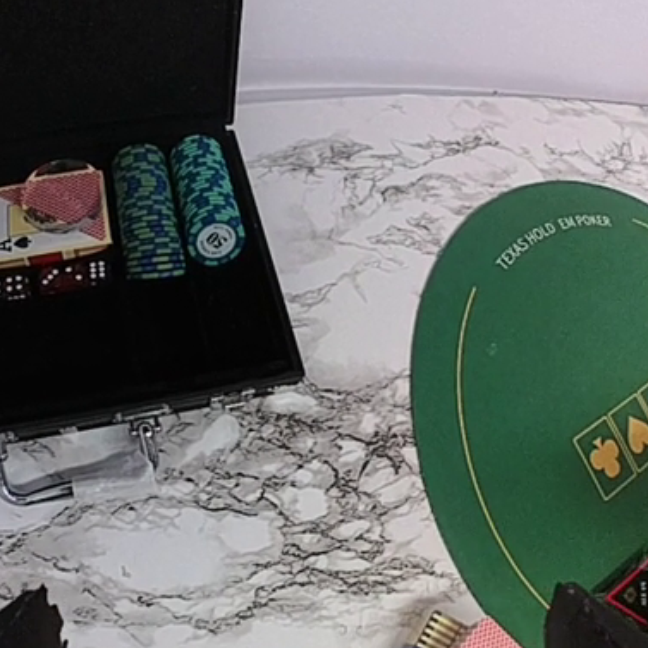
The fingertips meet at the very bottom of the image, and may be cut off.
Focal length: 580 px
left or right from the gripper to the open black case at <61, 370>: left
fingertip plane to the open black case at <61, 370>: 0.238m
